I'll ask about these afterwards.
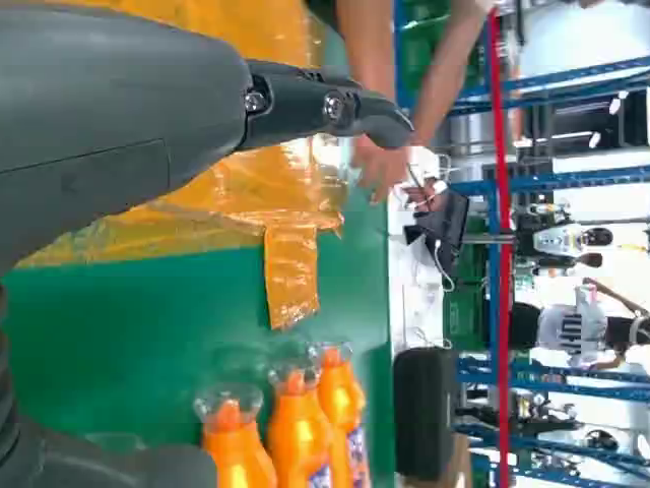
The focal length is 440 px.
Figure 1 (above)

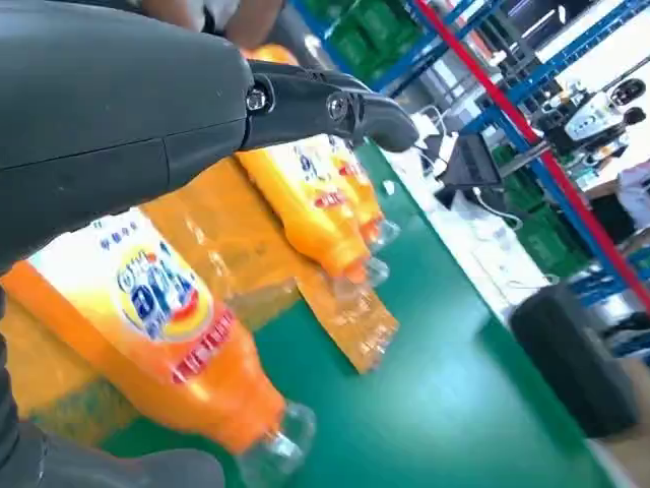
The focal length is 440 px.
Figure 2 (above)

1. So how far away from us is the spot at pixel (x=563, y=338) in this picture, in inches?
about 30.3 in
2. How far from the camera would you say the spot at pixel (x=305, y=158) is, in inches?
about 20.0 in
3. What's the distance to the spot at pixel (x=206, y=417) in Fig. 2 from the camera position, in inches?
about 9.9 in
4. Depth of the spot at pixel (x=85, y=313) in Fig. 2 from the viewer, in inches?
about 9.4 in
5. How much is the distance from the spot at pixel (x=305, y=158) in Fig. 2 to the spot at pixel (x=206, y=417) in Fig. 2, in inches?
about 13.0 in
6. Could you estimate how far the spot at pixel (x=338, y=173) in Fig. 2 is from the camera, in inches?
about 21.5 in
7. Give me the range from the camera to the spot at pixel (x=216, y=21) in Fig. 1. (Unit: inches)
about 19.0 in
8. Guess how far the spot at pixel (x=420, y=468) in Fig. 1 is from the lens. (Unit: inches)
about 34.2 in
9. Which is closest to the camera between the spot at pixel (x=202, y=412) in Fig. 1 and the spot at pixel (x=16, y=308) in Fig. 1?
the spot at pixel (x=16, y=308) in Fig. 1
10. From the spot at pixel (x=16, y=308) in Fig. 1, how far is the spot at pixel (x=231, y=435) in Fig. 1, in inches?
about 8.1 in
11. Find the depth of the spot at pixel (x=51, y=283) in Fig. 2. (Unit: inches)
about 9.1 in
